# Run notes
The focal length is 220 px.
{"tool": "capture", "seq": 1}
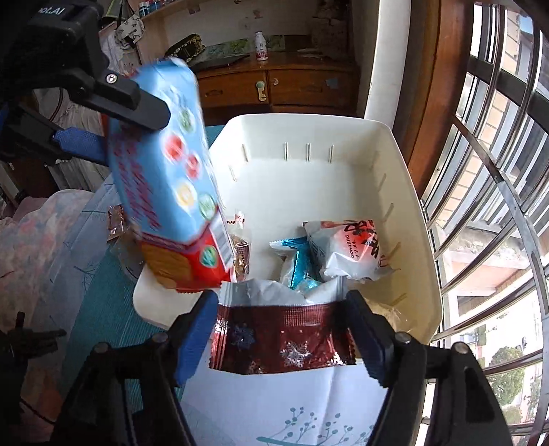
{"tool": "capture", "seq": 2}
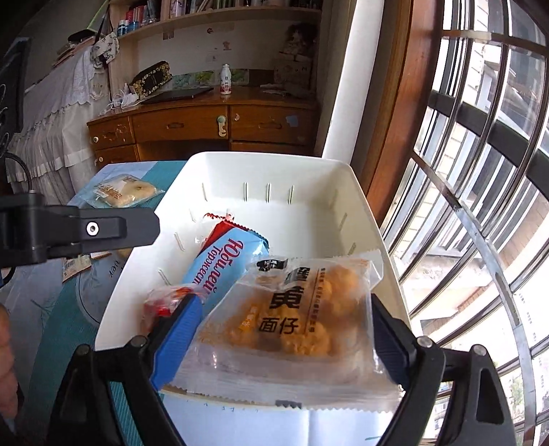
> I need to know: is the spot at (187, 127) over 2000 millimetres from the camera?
No.
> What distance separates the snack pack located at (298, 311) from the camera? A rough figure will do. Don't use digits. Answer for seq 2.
Ninety-eight millimetres.
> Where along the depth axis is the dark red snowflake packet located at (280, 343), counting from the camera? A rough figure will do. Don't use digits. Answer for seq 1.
One hundred millimetres.
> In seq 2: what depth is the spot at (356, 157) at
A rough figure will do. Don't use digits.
Six hundred eighty millimetres.
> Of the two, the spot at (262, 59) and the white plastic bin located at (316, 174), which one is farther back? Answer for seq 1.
The spot at (262, 59).
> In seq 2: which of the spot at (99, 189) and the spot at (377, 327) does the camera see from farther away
The spot at (99, 189).
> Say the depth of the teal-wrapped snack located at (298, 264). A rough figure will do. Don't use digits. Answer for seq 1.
Two hundred fifteen millimetres.
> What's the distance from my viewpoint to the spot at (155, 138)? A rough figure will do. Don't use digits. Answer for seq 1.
Eighty-one millimetres.
